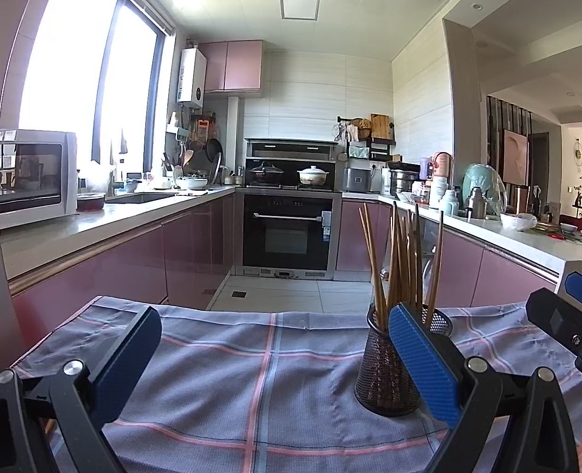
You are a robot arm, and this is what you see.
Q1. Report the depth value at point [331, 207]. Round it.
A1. 8 feet

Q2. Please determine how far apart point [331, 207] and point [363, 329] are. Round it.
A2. 7 feet

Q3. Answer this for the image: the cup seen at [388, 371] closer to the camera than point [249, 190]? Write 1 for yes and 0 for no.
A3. 1

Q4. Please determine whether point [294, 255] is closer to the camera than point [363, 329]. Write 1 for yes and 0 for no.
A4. 0

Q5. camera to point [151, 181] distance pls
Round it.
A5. 6 feet

